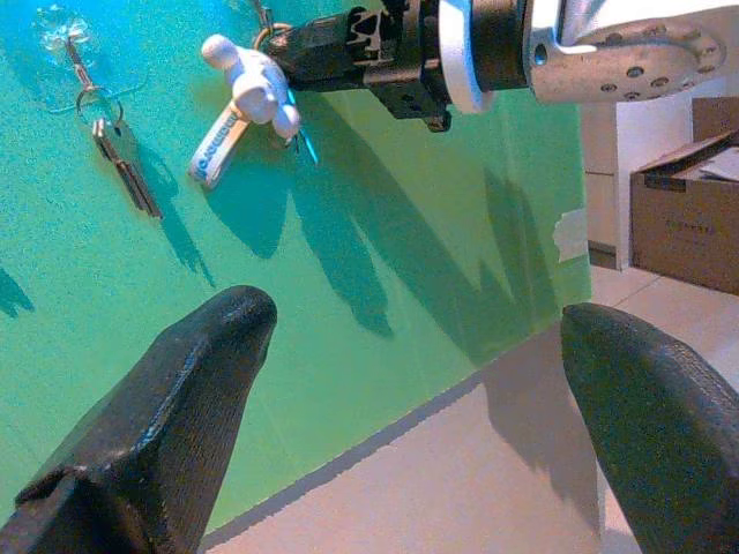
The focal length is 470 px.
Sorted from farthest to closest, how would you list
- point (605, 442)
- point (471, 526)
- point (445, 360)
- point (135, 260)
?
point (471, 526)
point (445, 360)
point (135, 260)
point (605, 442)

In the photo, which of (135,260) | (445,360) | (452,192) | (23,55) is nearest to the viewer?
(23,55)

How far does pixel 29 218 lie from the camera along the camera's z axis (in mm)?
222

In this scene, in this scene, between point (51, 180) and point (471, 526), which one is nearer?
point (51, 180)

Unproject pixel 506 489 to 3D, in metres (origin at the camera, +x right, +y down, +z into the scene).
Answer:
(0.140, 0.227, 0.497)

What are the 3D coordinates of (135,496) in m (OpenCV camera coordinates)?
(-0.029, 0.027, 0.057)

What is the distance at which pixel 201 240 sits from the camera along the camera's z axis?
0.847 ft

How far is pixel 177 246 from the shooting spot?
0.254 metres

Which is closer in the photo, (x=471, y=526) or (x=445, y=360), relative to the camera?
(x=445, y=360)

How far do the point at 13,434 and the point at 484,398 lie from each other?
1.122 ft

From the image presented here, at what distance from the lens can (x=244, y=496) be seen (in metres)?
0.332

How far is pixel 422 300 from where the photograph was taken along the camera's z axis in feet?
1.138

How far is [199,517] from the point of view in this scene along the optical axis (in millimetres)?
71

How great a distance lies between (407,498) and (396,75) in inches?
14.41

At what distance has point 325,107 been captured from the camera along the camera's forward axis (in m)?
0.266

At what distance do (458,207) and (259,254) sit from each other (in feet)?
0.479

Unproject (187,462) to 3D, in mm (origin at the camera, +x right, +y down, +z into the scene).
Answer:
(-27, 27, 67)

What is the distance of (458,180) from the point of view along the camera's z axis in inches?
12.97

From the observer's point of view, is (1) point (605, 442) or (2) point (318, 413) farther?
(2) point (318, 413)

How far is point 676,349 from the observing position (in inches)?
2.95

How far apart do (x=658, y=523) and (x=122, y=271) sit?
0.251 m

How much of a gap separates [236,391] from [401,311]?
0.261m

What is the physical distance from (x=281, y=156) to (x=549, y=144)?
0.694 feet
